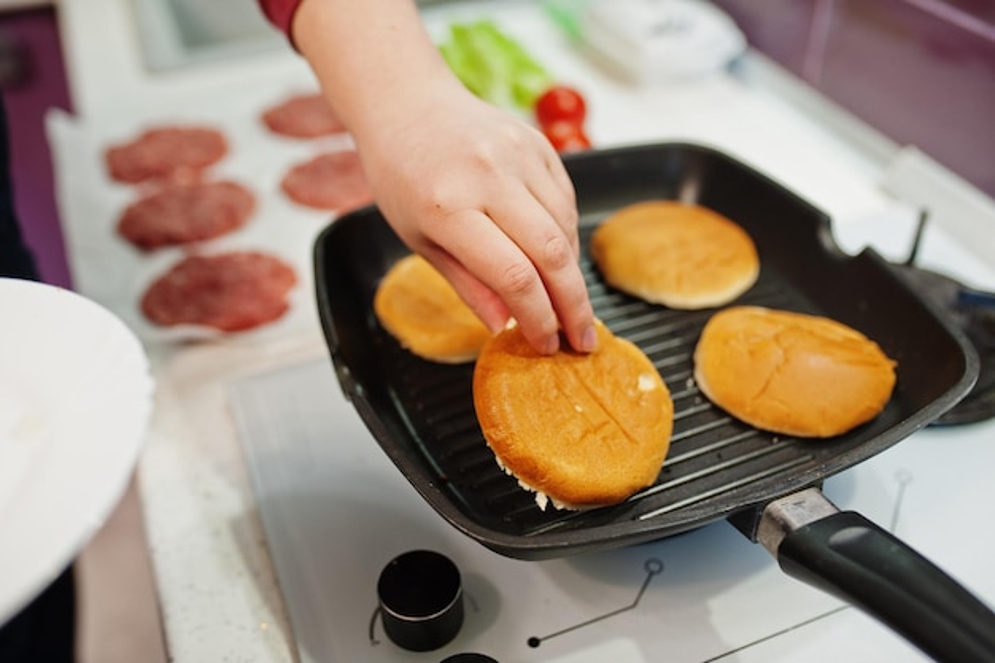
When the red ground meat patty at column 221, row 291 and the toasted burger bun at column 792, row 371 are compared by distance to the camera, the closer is the toasted burger bun.
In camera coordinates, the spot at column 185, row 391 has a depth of 75.5 cm.
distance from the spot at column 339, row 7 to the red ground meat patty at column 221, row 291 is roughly 22.7 cm
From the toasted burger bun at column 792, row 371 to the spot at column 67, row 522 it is 37.2 cm.
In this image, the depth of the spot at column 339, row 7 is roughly 66.9 cm.
